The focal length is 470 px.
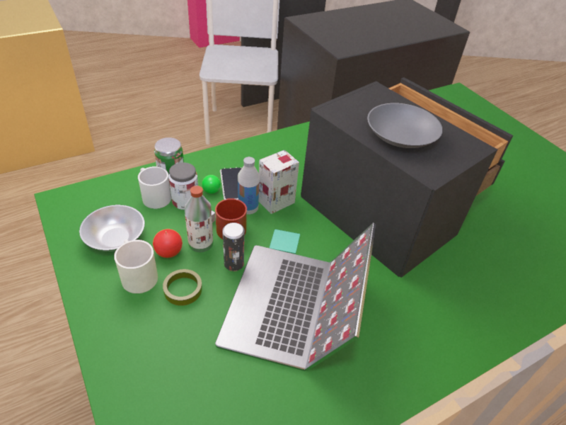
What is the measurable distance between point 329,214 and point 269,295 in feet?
1.106

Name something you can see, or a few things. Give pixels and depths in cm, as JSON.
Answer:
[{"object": "laptop", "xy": [298, 305], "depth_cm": 115.5}, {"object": "mug", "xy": [156, 192], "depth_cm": 134.0}, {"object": "jar", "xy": [182, 183], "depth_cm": 131.3}, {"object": "tile", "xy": [284, 241], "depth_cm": 131.6}]

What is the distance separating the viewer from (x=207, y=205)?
1.190m

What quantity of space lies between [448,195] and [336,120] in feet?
1.106

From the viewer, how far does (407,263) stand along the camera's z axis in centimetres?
121.7

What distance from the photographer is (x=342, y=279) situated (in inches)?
44.00

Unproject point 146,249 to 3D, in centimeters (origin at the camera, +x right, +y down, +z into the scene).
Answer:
(-34.3, 9.3, 117.6)

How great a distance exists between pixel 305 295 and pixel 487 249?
56.5cm

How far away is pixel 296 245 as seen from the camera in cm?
131.0

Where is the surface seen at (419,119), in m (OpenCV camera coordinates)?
(0.352, -0.239, 1.208)

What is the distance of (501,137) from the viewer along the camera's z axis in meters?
1.258

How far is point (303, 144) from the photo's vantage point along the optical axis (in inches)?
65.34

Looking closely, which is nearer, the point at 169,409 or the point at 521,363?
the point at 521,363

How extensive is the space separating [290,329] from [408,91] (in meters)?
0.799

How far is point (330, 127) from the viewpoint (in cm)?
121.3

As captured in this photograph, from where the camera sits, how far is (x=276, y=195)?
4.452ft

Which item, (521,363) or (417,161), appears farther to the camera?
(417,161)
